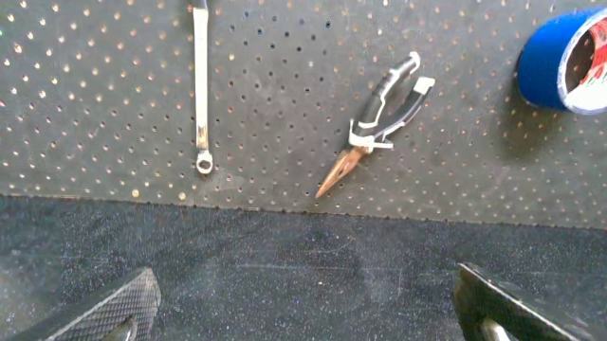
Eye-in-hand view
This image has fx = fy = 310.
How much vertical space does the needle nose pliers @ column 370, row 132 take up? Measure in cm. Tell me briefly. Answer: As it sits, the needle nose pliers @ column 370, row 132 is 18.4 cm tall.
